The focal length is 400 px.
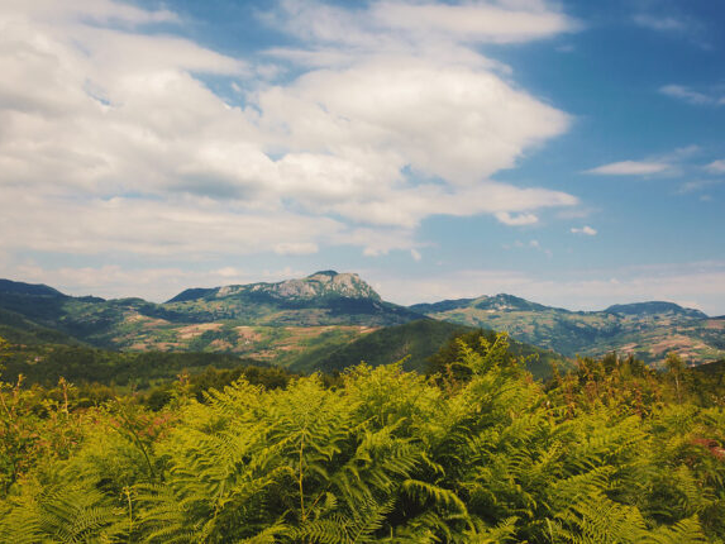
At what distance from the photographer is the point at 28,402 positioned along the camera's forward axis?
4.91 meters

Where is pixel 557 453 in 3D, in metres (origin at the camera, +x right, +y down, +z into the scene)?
(1.36, 1.27, 2.71)

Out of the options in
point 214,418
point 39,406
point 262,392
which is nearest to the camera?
point 214,418

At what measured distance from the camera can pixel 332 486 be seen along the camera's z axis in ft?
8.19

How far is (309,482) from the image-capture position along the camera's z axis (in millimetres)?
2575

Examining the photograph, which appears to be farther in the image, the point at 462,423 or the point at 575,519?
the point at 462,423

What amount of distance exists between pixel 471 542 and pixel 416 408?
1.07 m

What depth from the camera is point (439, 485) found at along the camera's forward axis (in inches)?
106

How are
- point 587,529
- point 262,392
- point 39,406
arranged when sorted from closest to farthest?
point 587,529
point 262,392
point 39,406

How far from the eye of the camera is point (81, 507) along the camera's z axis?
2519 millimetres

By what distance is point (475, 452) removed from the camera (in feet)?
8.86

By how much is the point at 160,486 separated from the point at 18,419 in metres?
2.76

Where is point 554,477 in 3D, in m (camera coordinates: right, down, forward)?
(1.39, 1.48, 2.79)

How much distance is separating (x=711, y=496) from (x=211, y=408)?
4894 mm

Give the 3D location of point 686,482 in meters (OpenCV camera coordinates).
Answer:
(2.64, 1.72, 3.11)

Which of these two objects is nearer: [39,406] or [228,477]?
[228,477]

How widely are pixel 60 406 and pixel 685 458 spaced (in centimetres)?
749

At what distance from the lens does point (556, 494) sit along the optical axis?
252cm

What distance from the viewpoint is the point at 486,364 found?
12.7 ft

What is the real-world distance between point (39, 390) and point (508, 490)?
5398 mm

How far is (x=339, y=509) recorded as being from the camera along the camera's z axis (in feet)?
7.65

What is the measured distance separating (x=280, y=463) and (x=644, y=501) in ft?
9.28

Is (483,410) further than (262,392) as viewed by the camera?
No
